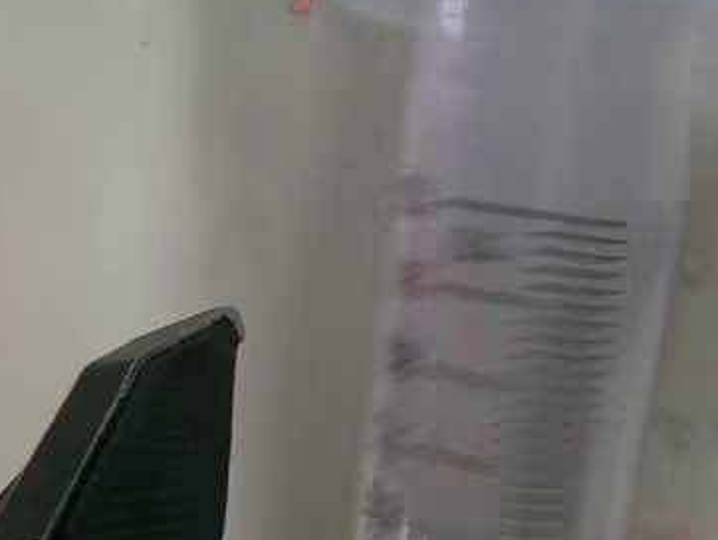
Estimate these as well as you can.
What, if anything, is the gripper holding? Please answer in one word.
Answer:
Nothing
What's the depth to the point at 528,227?
Answer:
8.7cm
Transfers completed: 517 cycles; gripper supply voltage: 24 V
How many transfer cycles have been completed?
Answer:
A total of 517 transfer cycles have been completed.
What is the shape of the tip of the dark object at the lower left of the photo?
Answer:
Tapered and angular
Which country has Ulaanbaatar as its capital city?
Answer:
Ulaanbaatar is the capital city of Mongolia.
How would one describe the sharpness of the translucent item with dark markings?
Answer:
Blurry, with blocky distortion
